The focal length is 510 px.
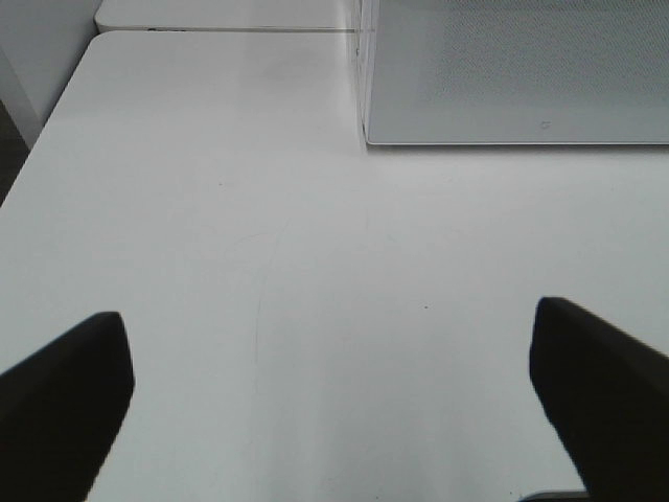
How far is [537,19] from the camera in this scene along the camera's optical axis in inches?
16.82

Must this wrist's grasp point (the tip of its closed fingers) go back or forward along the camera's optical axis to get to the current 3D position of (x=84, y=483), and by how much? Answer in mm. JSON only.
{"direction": "back", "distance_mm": 20}

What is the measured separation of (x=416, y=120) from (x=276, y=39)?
0.914 feet

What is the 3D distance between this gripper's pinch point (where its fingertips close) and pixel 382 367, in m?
0.271

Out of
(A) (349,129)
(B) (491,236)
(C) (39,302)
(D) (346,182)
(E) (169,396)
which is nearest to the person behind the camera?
(E) (169,396)

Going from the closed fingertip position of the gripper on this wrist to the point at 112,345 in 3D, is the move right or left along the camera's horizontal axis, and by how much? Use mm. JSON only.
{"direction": "left", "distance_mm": 48}

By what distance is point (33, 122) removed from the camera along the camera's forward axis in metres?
0.564

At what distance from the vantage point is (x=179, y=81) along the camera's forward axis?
2.035ft

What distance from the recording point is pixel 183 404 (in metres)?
0.362

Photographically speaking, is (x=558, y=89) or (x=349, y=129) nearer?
(x=558, y=89)

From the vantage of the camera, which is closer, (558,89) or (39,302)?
(39,302)

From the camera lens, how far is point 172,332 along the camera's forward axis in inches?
15.69

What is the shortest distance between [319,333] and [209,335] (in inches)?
3.32

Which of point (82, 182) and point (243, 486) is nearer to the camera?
point (243, 486)

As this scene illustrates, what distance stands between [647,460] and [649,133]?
525mm

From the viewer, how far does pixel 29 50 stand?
552mm

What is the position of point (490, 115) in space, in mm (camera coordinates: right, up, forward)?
(152, 108, 499)

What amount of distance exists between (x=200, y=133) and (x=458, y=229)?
0.952 feet

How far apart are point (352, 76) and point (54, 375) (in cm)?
57.8

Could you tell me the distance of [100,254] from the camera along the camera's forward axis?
44.8 centimetres

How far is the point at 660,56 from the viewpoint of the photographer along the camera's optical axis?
17.85 inches

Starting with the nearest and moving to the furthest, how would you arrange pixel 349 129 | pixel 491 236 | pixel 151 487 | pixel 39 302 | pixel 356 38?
pixel 151 487 < pixel 39 302 < pixel 491 236 < pixel 349 129 < pixel 356 38

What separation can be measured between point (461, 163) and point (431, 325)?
193 mm

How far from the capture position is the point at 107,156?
531mm

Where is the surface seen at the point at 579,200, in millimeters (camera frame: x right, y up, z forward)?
(232, 26, 489)

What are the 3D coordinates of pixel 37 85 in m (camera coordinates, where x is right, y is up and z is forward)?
(-0.320, 0.155, 0.564)

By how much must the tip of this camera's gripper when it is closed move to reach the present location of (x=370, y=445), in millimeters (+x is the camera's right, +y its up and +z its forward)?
(25, -112, 223)
